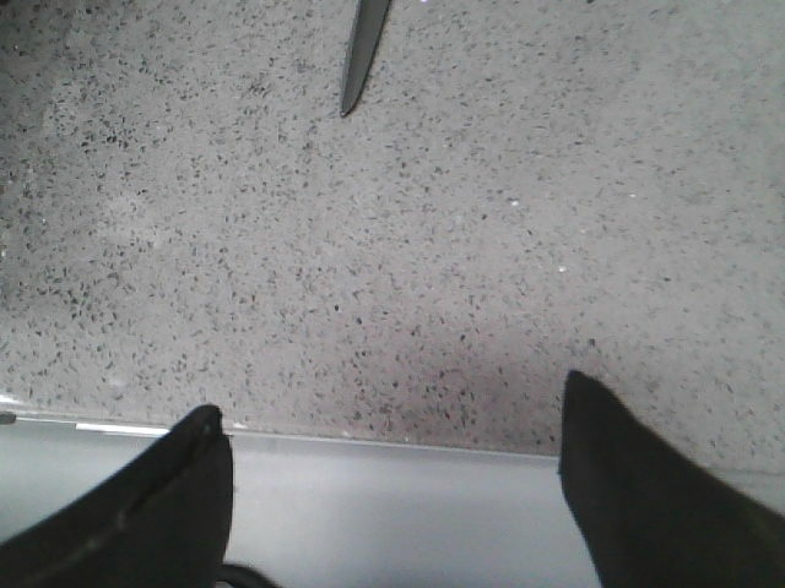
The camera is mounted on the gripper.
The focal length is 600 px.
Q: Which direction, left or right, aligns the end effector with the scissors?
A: Left
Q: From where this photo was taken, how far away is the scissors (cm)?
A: 26.9 cm
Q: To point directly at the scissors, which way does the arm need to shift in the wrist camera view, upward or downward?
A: Up
